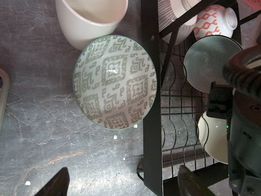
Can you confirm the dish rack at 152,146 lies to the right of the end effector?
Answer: yes
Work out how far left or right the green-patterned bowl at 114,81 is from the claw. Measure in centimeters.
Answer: 1.4 cm to the left
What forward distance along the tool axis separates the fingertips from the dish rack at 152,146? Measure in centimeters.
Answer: approximately 10.0 cm
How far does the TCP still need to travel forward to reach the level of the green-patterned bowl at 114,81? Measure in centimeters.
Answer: approximately 15.1 cm
